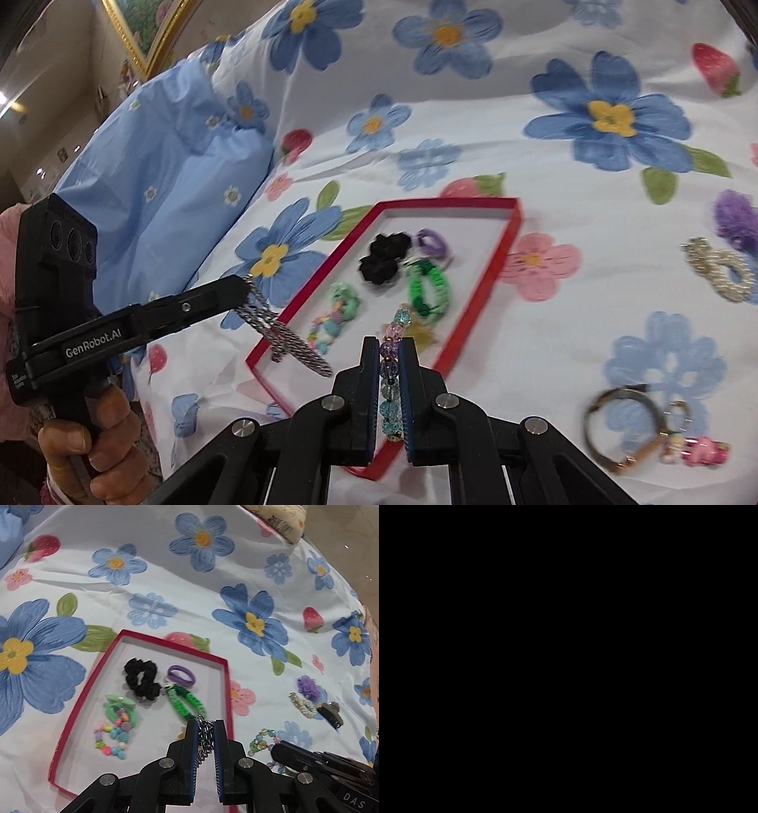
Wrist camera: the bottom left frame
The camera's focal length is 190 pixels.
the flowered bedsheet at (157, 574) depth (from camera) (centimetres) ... 46.6
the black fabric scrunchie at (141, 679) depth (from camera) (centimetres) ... 29.2
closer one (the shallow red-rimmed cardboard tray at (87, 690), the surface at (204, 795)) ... surface at (204, 795)
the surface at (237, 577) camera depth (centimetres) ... 52.7
